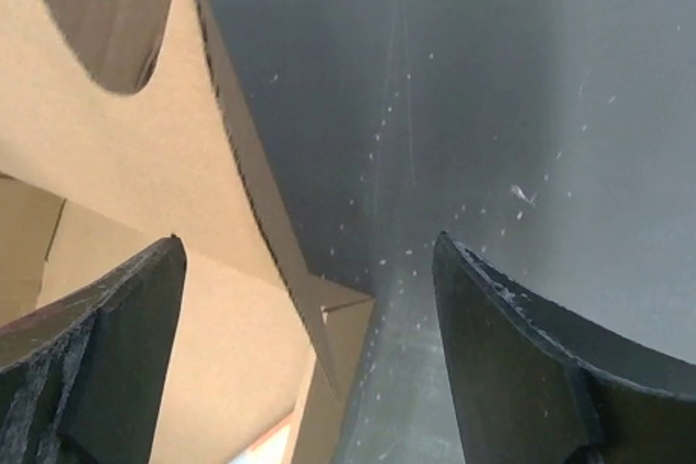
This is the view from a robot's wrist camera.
- what's the forward distance to the brown cardboard box seen at column 28, row 34 from the fingertips along the tool axis
(in cm) Answer in JSON.
- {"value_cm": 12.1}
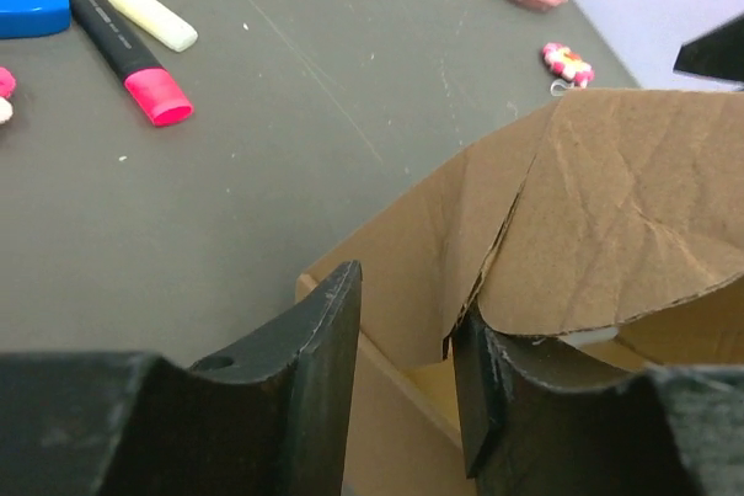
- what's the forward distance to the marker seen at column 149, row 83 from the fingertips along the tool axis
(in cm) Answer in JSON.
- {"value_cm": 16.1}
